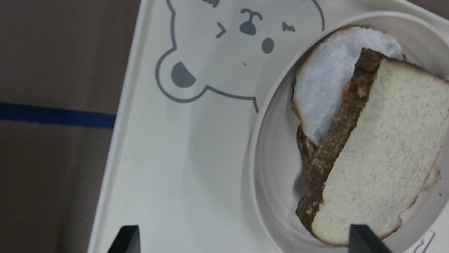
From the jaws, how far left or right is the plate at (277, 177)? Right: 34 millimetres
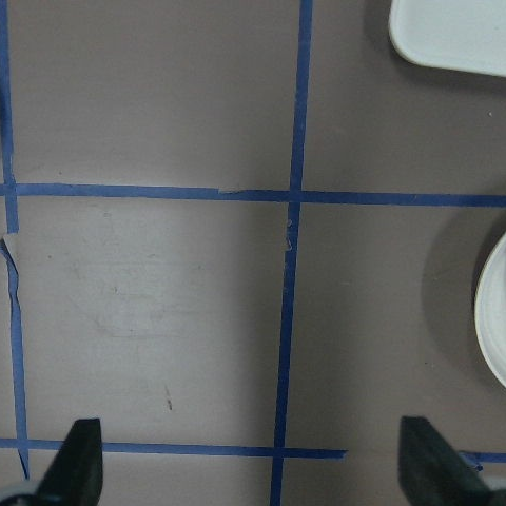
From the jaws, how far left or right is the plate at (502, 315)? Right: 243 millimetres
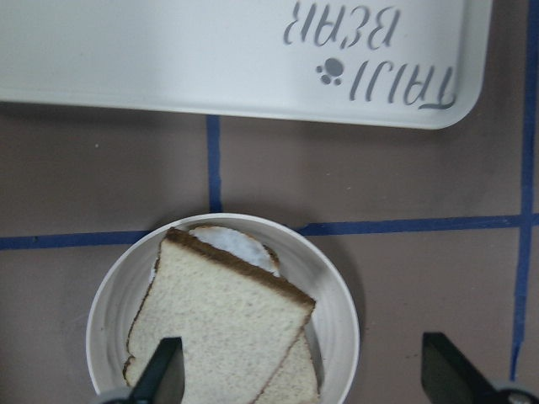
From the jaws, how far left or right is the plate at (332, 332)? Right: 35 millimetres
